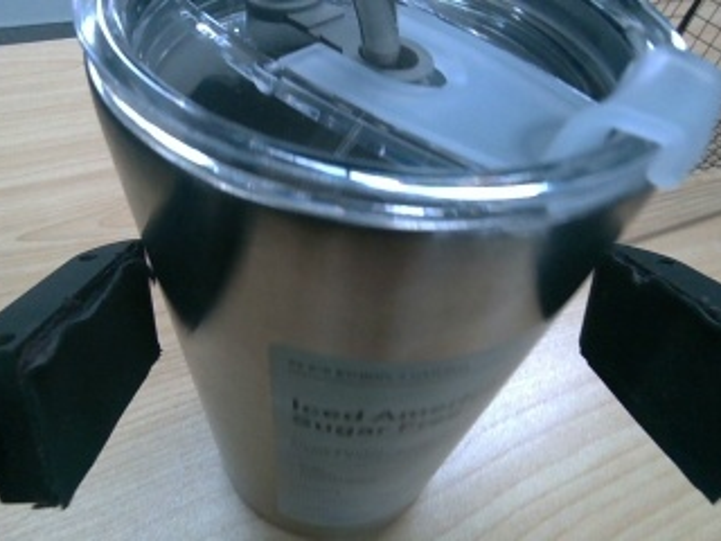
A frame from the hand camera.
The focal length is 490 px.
Find the distance between the point at (483, 364) and the camera. Reply in plain English. -> It's roughly 77 mm from the lens.
Which would the camera see as farther away: the point at (429, 460) or the point at (140, 393)? Reply in plain English. -> The point at (140, 393), I'd say.
I want to know how far the point at (172, 348) is from the camera. Reply in plain English. -> 210 mm from the camera.
How far from the camera would you say the point at (273, 305) is? Reply in plain English. -> About 63 mm.
How far does the point at (573, 357) lie from the point of view of this shot? Reply in plain English. -> Estimated at 229 mm.
Need depth of the point at (104, 237) from the camera. Reply in plain English. -> The depth is 244 mm.
how far away is the point at (140, 393) from the point at (273, 305)
Reply in plain English. -> 161 mm or so.
